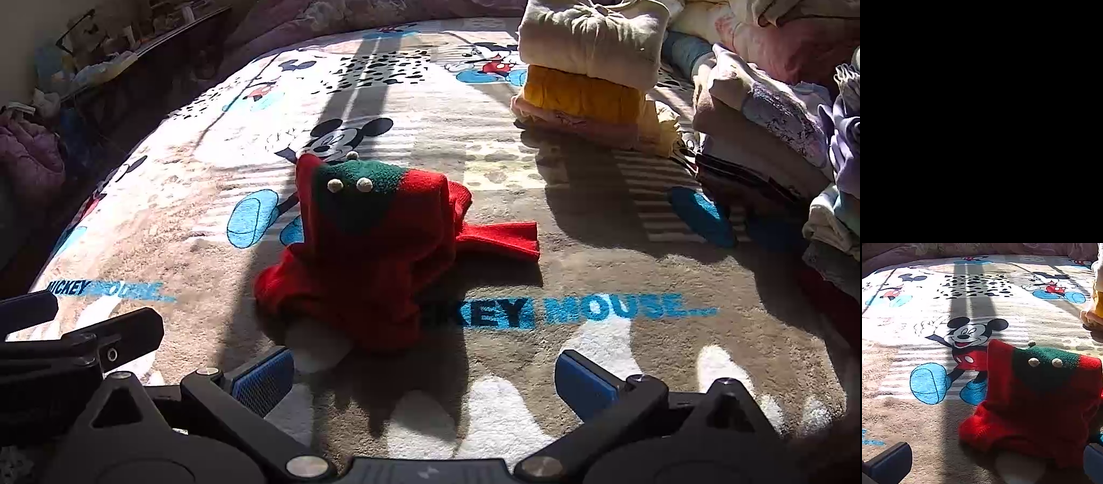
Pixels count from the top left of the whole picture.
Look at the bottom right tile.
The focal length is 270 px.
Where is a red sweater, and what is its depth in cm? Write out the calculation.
Position in the image: (1039, 407)
Opposite edges: (1037, 456), (1060, 350)
Apparent size = √((1060 - 1037)² + (456 - 350)²) = 108 px
True size ≈ 15.5 cm
Depth = focal length × true size / apparent size = 270 × 15.5 / 108 = 38.8 cm
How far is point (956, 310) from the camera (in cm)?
77.3
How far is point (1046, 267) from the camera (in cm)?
120.0
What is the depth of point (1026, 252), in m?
1.420
